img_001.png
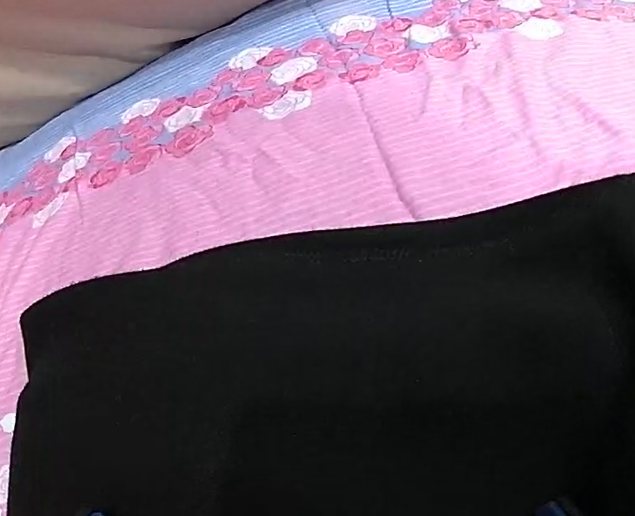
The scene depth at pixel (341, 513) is 5.7 in.
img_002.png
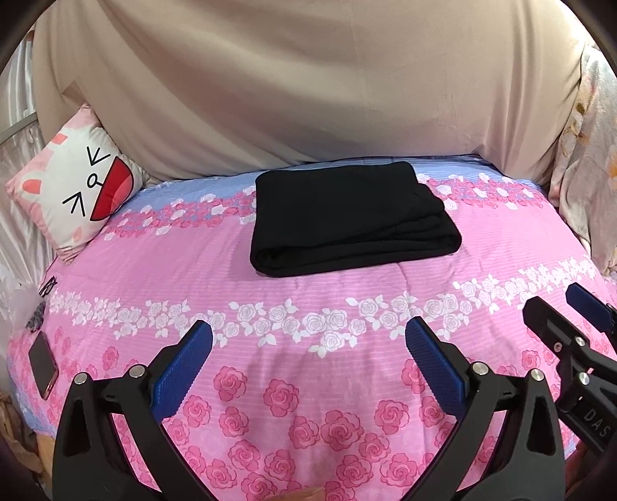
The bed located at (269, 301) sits 11.3 in from the camera.
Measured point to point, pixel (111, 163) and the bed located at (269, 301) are 23.4 in apart.
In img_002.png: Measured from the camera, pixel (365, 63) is 12.3 in away.
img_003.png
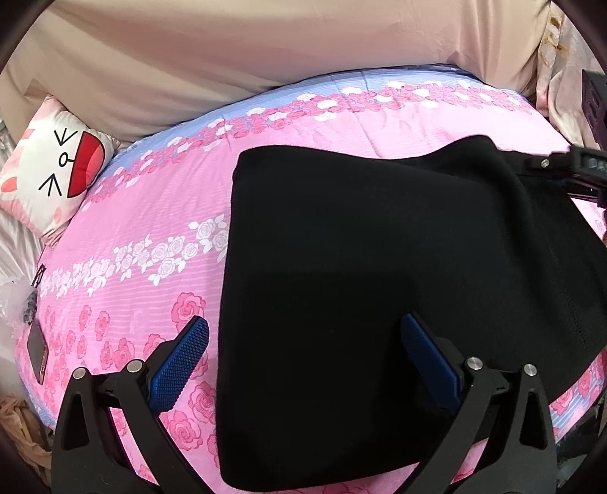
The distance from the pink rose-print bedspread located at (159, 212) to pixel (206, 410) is 10.0 in.
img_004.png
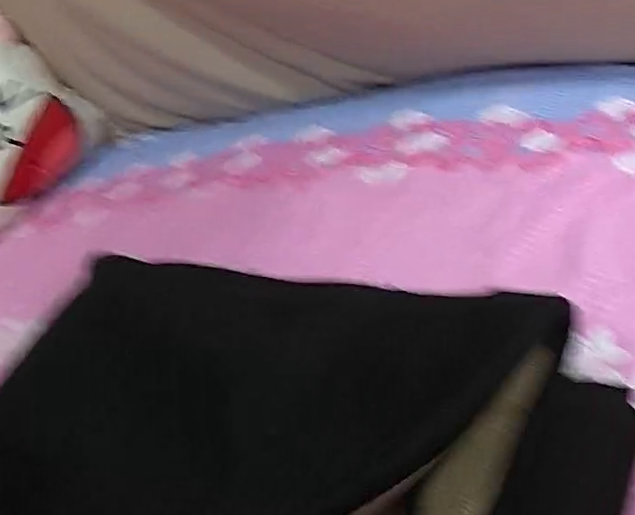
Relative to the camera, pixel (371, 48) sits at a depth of 20.8 in.
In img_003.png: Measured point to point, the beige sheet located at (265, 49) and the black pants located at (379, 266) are 17.4 in apart.
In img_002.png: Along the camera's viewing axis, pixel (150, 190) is 22.9 in out.
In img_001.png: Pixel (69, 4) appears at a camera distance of 15.1 in.
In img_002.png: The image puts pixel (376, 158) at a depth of 20.9 in.
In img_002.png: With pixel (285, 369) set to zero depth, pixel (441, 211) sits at 3.8 in.
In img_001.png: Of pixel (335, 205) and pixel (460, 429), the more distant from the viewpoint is pixel (335, 205).
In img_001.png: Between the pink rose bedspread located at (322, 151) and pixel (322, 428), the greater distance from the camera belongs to the pink rose bedspread located at (322, 151).
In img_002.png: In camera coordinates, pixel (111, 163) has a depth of 17.7 in.
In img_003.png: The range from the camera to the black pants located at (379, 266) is 5.8 in.
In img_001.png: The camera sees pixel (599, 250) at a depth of 7.5 in.
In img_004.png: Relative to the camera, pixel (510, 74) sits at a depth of 20.3 in.
